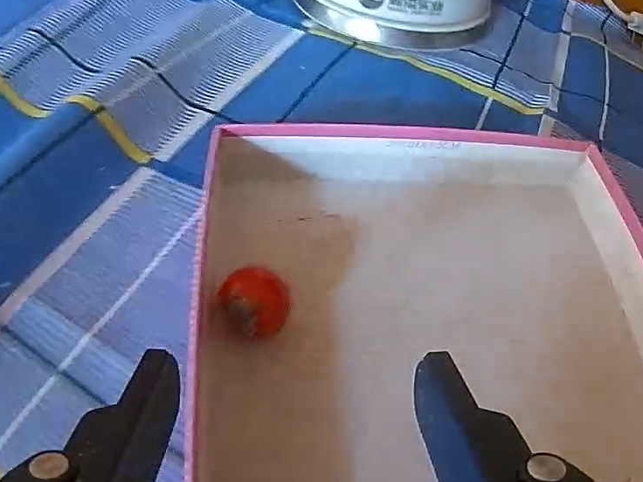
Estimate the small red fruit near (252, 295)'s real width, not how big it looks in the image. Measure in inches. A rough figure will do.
1 inch
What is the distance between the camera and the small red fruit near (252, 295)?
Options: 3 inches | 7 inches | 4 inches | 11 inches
7 inches
